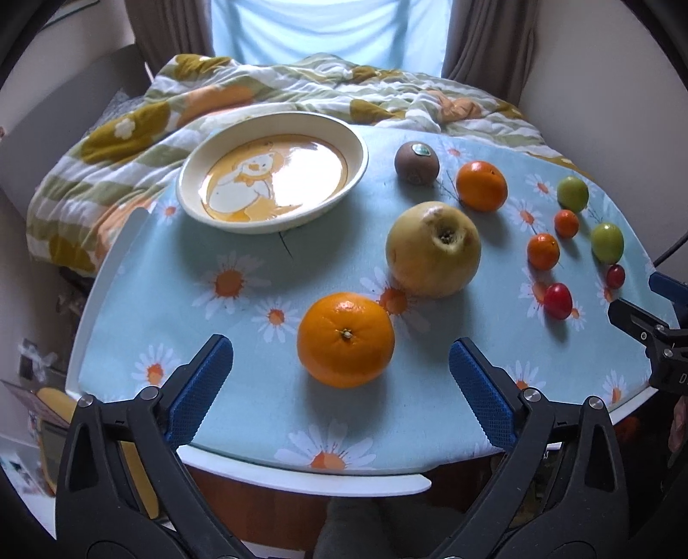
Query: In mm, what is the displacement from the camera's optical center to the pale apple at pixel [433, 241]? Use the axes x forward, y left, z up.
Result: (162, -58, 14)
